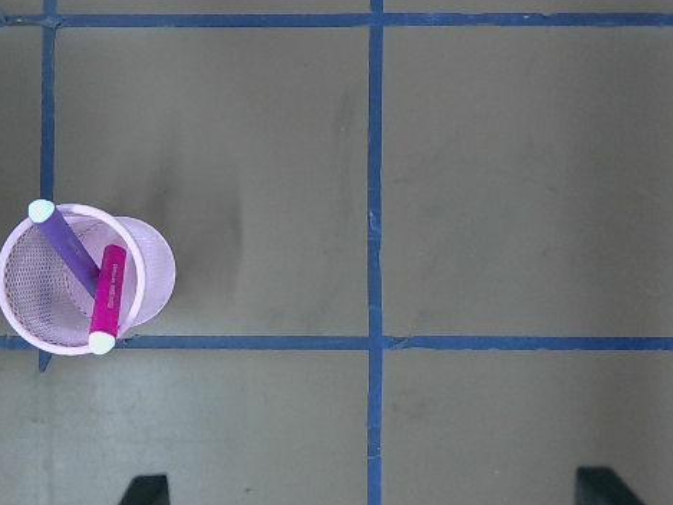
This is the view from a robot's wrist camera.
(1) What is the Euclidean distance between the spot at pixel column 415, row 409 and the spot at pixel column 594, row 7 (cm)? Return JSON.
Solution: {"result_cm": 32.6}
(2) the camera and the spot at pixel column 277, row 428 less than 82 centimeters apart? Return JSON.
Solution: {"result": true}
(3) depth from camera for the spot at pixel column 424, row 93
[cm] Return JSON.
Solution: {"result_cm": 49.6}
